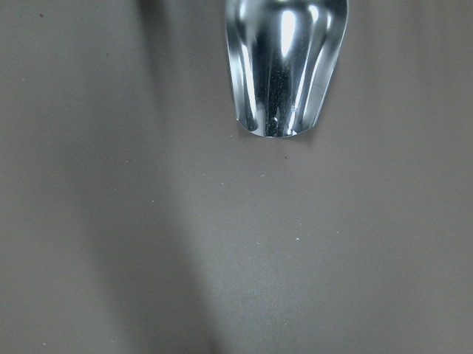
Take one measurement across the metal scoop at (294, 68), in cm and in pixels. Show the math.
True size ≈ 9.0 cm
Endpoints: (229, 68), (335, 68)
Apparent size = 335 - 229 = 106 px
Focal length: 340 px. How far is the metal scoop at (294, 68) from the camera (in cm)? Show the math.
Distance from the camera = focal length · true size / apparent size = 340 · 9.0 / 106 = 28.9 cm
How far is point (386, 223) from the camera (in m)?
0.33
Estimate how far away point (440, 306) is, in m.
0.34
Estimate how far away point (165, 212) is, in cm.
32.3
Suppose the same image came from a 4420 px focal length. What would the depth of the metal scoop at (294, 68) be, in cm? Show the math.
Distance from the camera = focal length · true size / apparent size = 4420 · 9.0 / 106 = 375.3 cm
